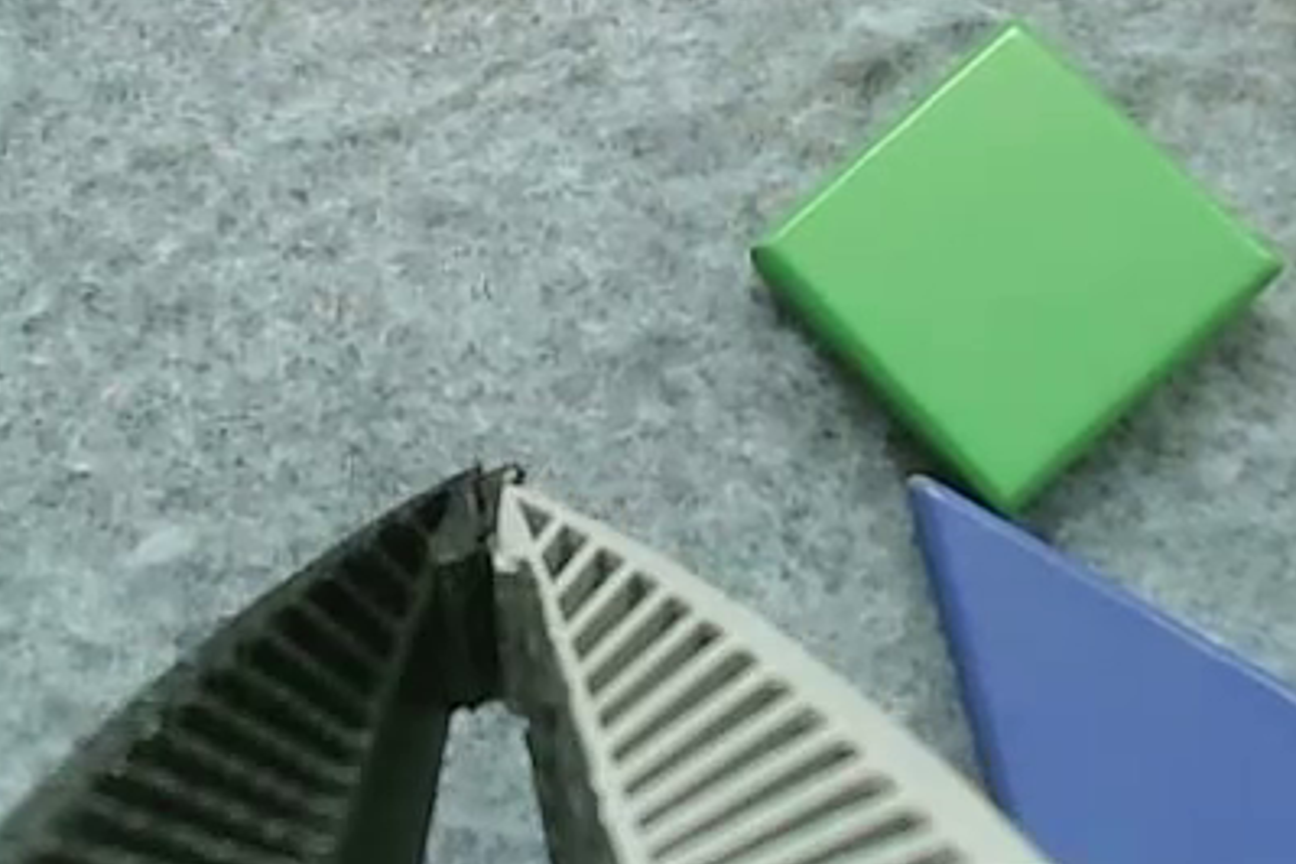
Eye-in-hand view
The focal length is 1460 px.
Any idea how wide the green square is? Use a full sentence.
The span of the green square from edge to edge is 35 millimetres.
